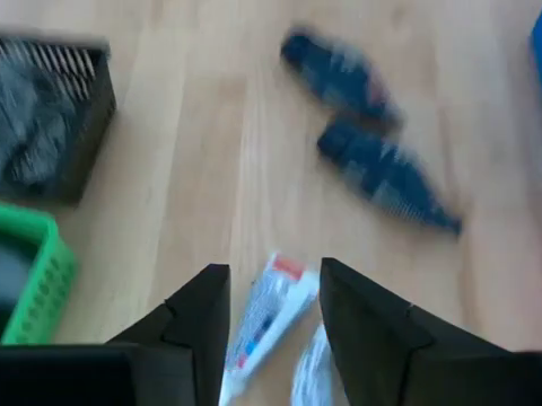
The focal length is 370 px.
Operator: What's the distance from my viewpoint to point (64, 318), in centimeters? Return JSON.
Robot: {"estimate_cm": 22}
Operator: What's the distance from my viewpoint to the white-silver tube at (263, 318), in centimeters? Return JSON.
Robot: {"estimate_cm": 20}
Operator: What's the distance from my viewpoint to point (80, 215), in centimeters? Return JSON.
Robot: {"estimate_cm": 24}
Operator: What's the distance from my viewpoint to point (173, 158), in centimeters? Return JSON.
Robot: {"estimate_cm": 26}
Operator: What's the distance from my viewpoint to point (80, 283), in centimeters? Return JSON.
Robot: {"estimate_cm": 23}
Operator: What's the distance from my viewpoint to point (125, 182), in centimeters? Return JSON.
Robot: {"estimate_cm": 25}
Operator: How distant is the white-silver tube at (263, 318) from point (173, 158), in centimeters? Return JSON.
Robot: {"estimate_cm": 13}
